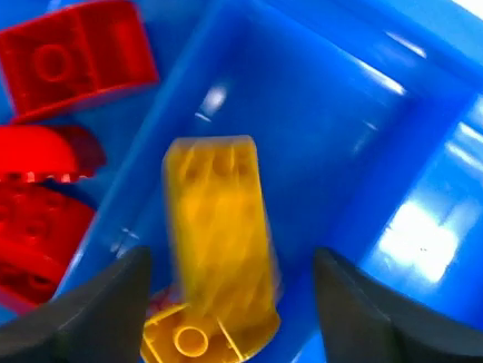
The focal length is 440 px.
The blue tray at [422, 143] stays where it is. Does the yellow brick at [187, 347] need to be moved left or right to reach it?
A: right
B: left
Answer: A
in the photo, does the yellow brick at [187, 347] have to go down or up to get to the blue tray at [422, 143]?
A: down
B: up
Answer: B
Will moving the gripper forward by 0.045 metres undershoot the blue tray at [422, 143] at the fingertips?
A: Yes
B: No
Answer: B
